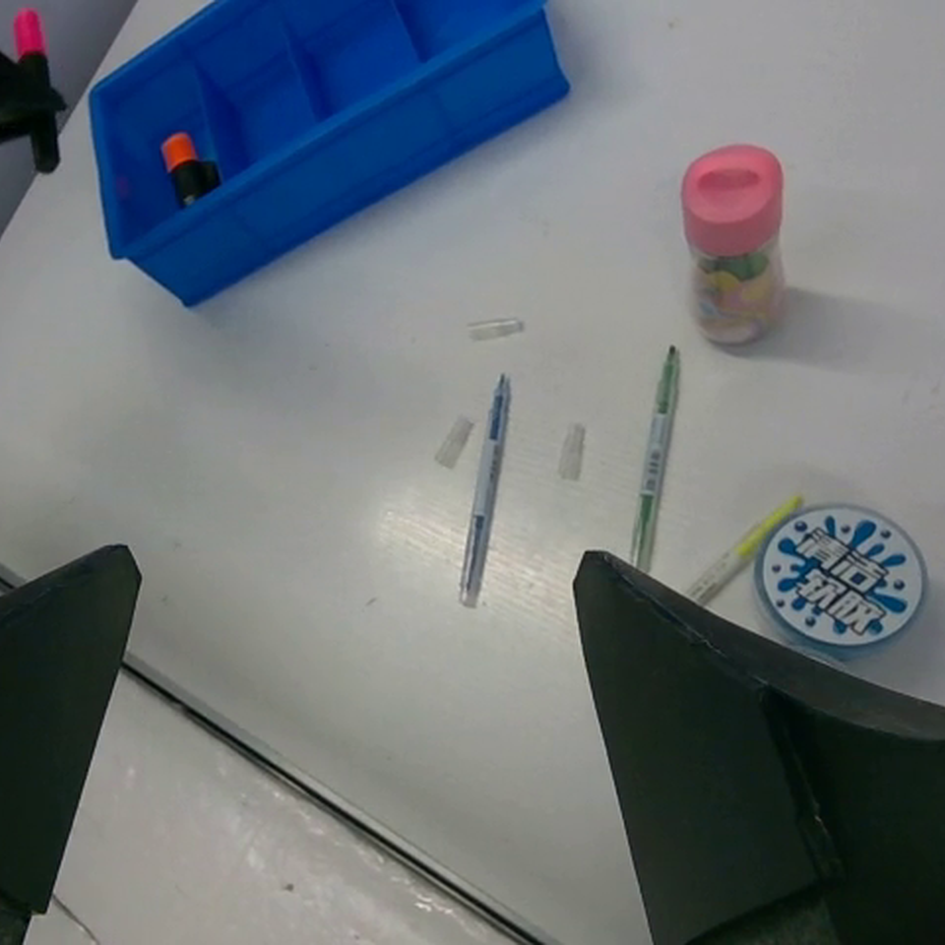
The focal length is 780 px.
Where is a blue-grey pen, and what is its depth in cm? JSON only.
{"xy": [497, 422], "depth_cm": 48.2}
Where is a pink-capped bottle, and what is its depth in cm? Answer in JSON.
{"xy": [733, 186], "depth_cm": 33.3}
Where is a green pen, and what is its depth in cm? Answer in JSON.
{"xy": [668, 388], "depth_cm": 44.1}
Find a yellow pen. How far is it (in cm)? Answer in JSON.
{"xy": [733, 562], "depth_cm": 39.6}
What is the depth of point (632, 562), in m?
0.42
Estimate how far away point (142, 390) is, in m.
0.62
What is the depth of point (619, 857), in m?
0.38
